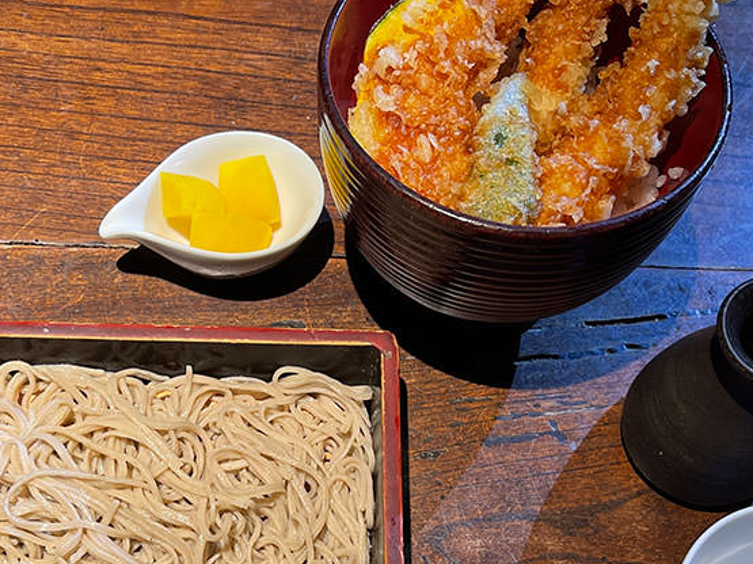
How wide does the black lacquer bowl located at (466, 242) measure? Round it.

12 cm

depth from camera for the pile of soba noodles located at (50, 498)
Round it.

41 cm

Tell me the distance between the camera and the black ceramic flask located at (733, 393). Round it.

38 cm

I need the length of the small white dish located at (205, 164). Round it.

8 cm

Okay, the small white dish located at (205, 164) versus the black lacquer bowl located at (466, 242): which one's closer to the camera?

the black lacquer bowl

